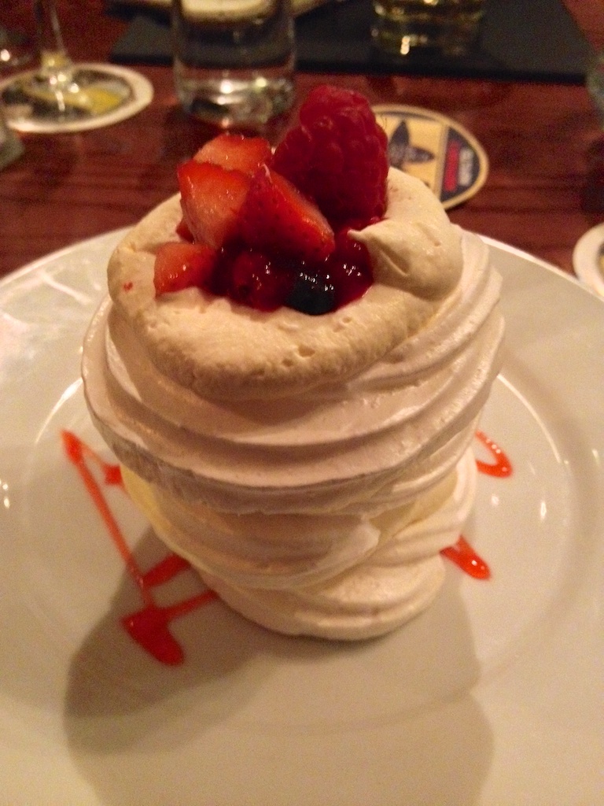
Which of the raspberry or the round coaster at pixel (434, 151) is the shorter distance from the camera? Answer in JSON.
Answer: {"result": "raspberry"}
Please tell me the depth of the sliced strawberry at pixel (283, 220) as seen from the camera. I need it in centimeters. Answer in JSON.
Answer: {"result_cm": 20.4}
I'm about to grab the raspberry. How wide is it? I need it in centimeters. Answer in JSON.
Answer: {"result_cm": 2.2}
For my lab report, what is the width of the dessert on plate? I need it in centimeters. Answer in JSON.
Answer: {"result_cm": 8.1}
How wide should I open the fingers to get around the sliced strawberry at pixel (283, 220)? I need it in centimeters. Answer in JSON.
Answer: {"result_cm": 1.3}
